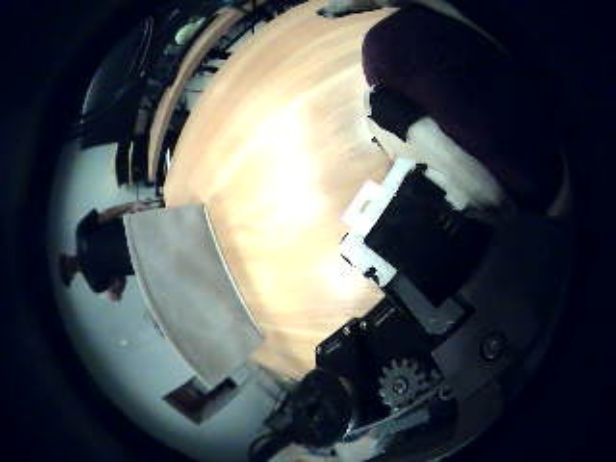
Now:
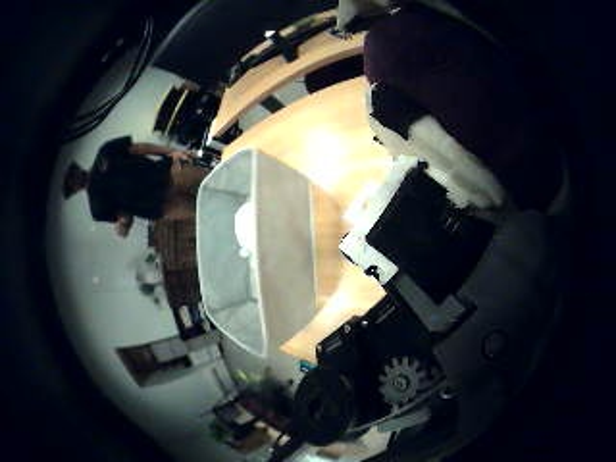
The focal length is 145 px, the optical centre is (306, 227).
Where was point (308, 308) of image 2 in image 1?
[246, 340]
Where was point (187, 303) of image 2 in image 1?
hidden
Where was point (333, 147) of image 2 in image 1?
[210, 158]
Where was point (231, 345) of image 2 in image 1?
hidden
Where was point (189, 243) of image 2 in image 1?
hidden
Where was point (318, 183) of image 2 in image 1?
[210, 206]
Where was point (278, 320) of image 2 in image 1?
[205, 360]
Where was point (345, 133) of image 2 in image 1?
[214, 136]
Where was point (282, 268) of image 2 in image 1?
[186, 317]
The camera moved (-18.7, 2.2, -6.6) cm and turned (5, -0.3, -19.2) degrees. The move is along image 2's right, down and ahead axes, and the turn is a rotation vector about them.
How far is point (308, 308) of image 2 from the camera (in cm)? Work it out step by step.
Match in image 1: (246, 340)
Lens distortion: too large to triangulate
Depth ≈ 27.1 cm
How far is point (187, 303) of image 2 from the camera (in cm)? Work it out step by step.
Match in image 1: hidden, so can't triangulate
Depth ≈ 162.5 cm
